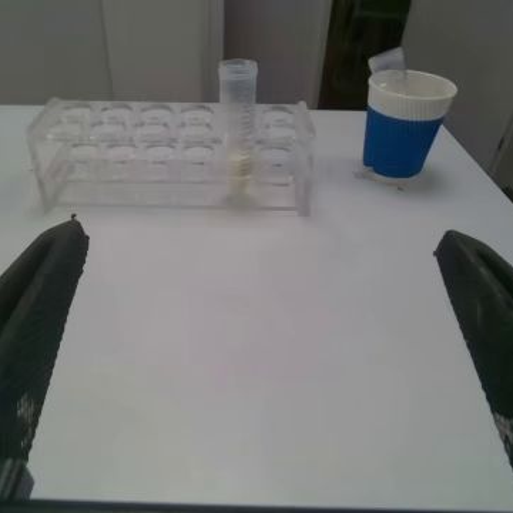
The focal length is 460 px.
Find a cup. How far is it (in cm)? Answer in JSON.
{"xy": [412, 94], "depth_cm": 43.4}
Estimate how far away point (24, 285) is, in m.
0.097
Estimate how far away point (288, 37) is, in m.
1.152
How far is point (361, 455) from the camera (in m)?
0.243
